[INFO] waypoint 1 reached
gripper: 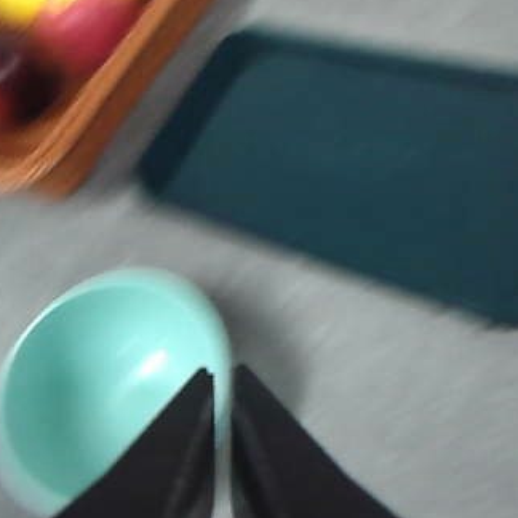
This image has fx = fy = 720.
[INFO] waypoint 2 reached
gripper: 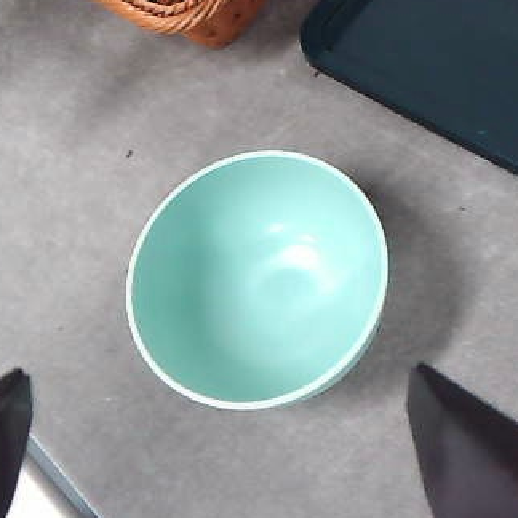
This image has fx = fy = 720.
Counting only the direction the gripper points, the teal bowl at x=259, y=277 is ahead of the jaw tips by 9 inches.
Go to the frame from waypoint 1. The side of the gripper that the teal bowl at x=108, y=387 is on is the left.
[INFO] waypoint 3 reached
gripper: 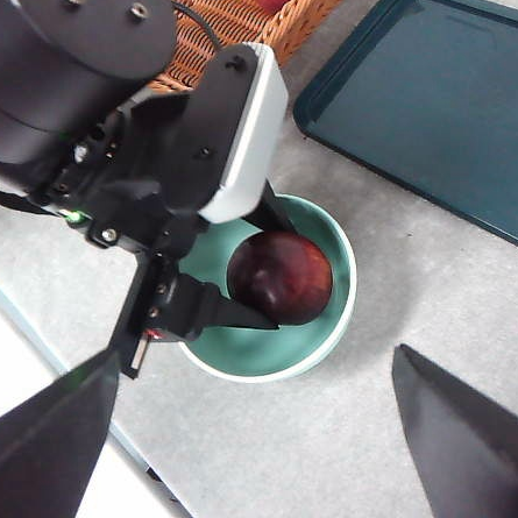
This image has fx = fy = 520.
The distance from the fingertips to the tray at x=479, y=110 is 13 inches.
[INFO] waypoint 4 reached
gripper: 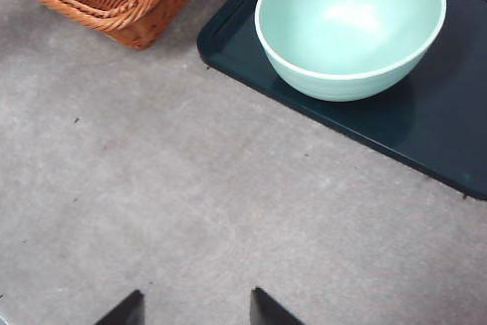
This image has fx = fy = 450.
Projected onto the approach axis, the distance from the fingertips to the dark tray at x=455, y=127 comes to 8 inches.
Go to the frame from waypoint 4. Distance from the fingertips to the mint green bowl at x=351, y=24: 12 inches.
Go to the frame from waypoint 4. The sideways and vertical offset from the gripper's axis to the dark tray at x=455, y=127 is 7 inches to the right and 0 inches up.
